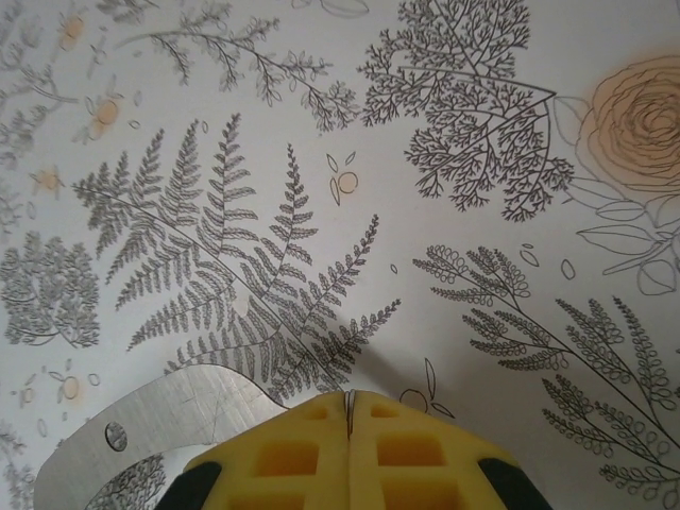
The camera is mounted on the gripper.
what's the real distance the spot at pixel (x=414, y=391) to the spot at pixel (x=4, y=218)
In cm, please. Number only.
21.3
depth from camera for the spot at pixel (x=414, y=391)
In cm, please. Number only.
12.3
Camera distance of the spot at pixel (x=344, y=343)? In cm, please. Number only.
13.3
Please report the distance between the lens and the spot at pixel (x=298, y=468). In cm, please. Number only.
7.2
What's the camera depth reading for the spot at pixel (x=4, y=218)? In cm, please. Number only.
20.3
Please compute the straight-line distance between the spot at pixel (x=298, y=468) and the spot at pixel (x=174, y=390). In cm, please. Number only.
9.0
